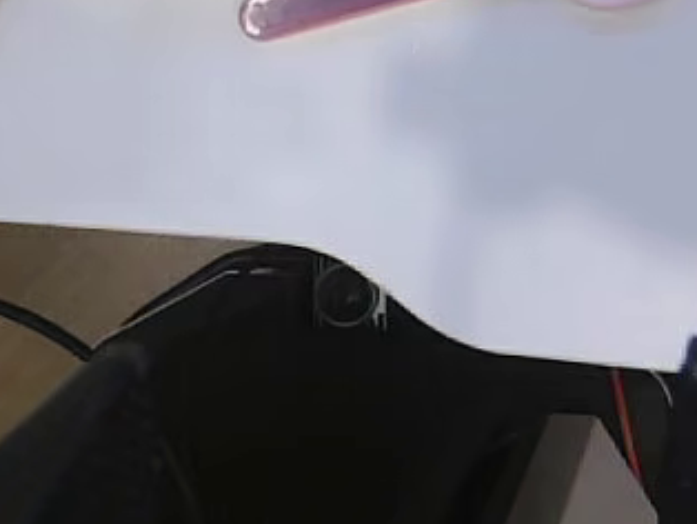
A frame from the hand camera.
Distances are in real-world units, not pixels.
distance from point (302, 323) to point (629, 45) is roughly 672 millimeters
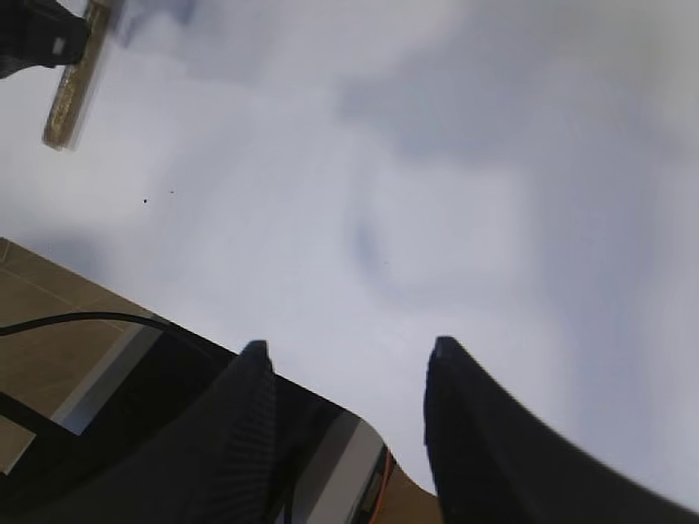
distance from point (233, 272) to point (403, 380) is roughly 131 millimeters
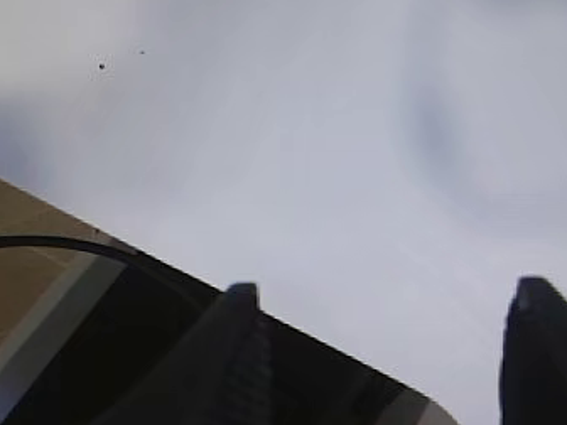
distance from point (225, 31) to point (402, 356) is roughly 157 millimeters
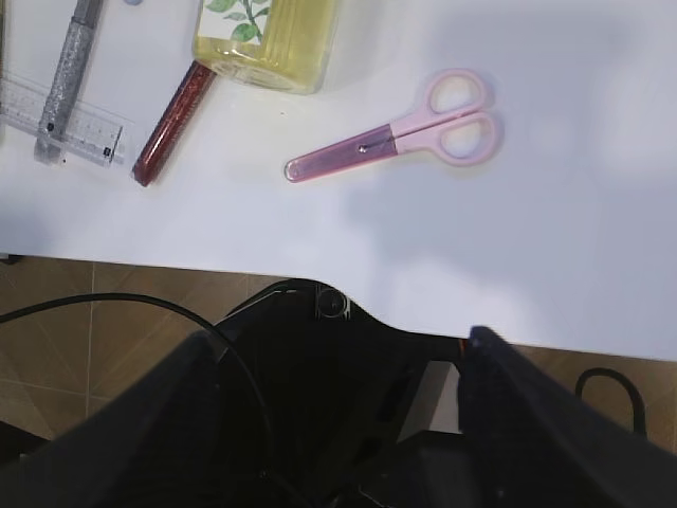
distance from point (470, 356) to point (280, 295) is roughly 977 millimeters
